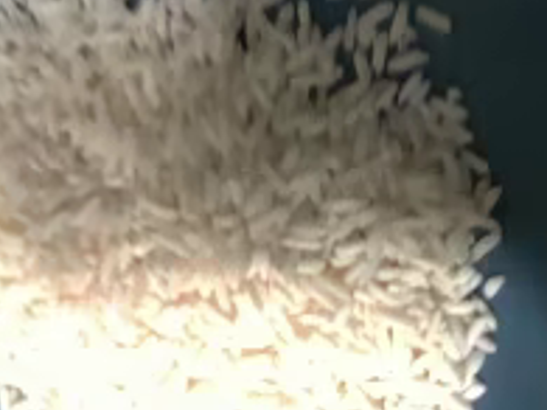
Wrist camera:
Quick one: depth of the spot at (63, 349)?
Approx. 159 millimeters
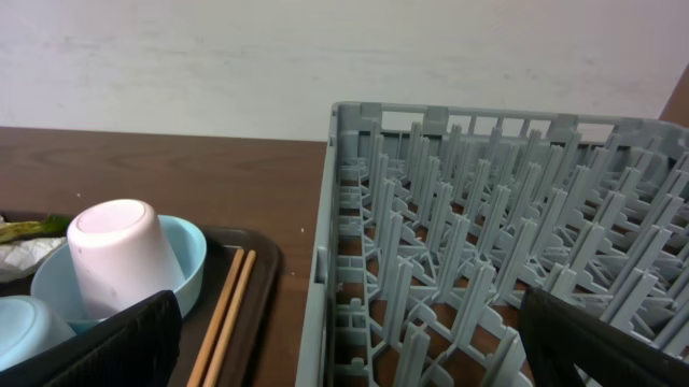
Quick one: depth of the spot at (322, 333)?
Approx. 167 millimeters
